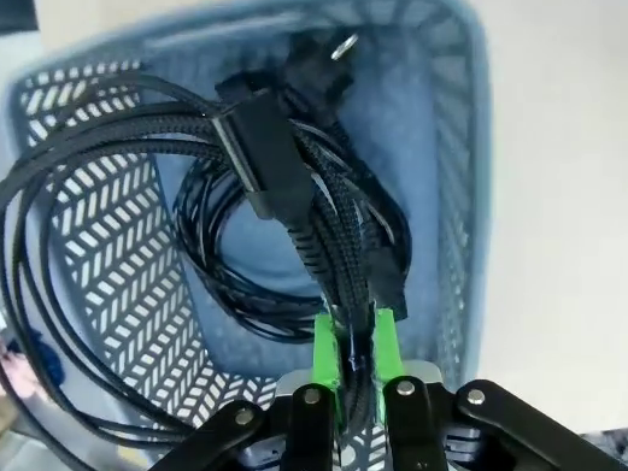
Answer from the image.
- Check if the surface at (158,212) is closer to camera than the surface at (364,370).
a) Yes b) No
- b
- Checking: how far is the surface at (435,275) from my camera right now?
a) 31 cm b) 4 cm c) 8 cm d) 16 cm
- a
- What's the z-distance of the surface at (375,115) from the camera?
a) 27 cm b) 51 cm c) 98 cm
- a
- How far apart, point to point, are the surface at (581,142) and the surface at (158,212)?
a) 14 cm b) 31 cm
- b
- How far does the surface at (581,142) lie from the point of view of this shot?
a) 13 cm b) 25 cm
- b
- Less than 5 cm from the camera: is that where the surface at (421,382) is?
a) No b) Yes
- a
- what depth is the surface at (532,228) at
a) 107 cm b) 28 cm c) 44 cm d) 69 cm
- b
